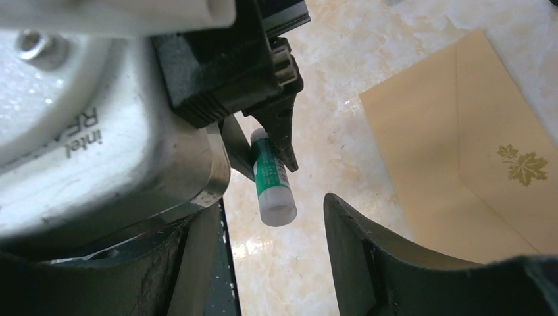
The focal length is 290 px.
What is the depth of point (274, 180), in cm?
15.8
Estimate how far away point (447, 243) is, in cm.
22.2
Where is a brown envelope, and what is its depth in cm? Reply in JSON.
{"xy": [470, 153], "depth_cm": 22.2}
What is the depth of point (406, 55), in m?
0.265
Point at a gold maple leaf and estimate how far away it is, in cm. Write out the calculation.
Position in the image: (526, 170)
Edges: (527, 186), (528, 153)
Apparent size = sqrt((528 - 527)**2 + (186 - 153)**2) = 33 px
Physical size ~ 2.3 cm
Distance = focal length * physical size / apparent size = 290 * 2.3 / 33 = 20.2 cm
